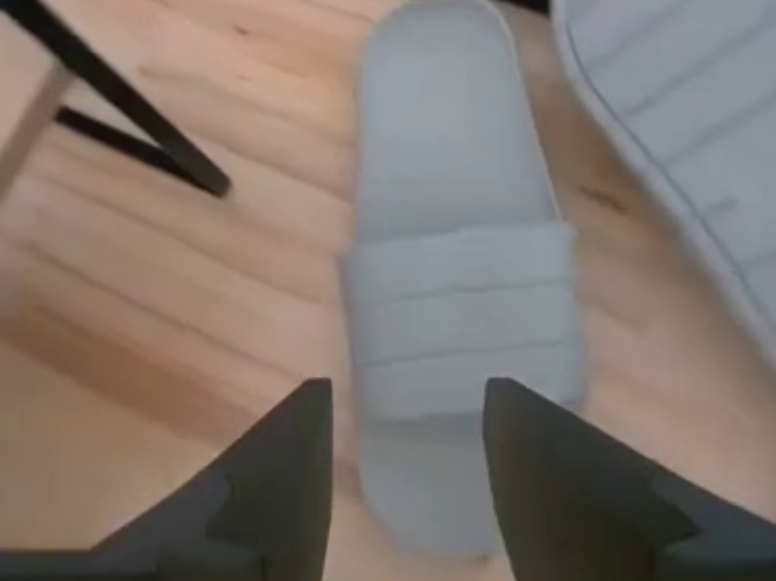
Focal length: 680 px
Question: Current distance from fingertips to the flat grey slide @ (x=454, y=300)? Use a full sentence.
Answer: The distance separating the flat grey slide @ (x=454, y=300) from the fingertips is 161 millimetres.

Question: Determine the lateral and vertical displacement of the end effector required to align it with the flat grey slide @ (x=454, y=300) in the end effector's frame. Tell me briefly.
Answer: The gripper should go 28 millimetres right and 45 millimetres down.

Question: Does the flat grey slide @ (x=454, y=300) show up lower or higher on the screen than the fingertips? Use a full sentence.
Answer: The flat grey slide @ (x=454, y=300) is higher in the photo.

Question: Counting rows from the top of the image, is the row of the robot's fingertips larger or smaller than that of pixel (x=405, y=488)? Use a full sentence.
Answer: The row number is smaller for the robot's fingertips.

